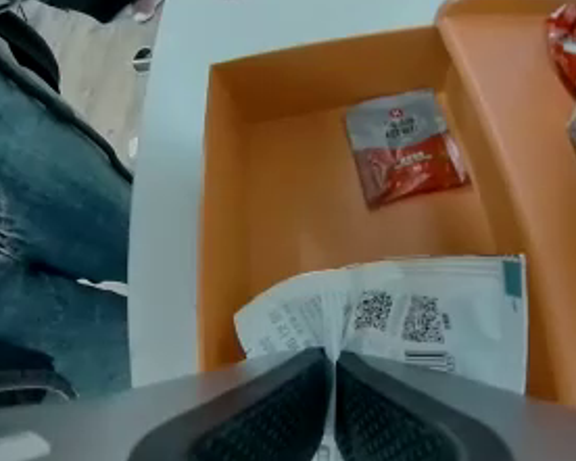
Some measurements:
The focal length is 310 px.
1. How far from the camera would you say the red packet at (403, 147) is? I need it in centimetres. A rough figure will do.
In camera coordinates, the red packet at (403, 147) has a depth of 17 centimetres.
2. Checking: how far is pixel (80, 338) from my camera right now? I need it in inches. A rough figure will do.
Along the camera's viewing axis, pixel (80, 338) is 13 inches out.
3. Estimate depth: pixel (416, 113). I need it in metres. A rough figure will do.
From where the picture was taken, pixel (416, 113) is about 0.17 metres away.
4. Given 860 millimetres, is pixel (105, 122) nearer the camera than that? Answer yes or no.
No
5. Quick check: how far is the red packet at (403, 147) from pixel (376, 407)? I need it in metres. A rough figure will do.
Straight-line distance, the red packet at (403, 147) to pixel (376, 407): 0.14 metres.
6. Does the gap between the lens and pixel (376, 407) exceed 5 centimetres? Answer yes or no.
Yes
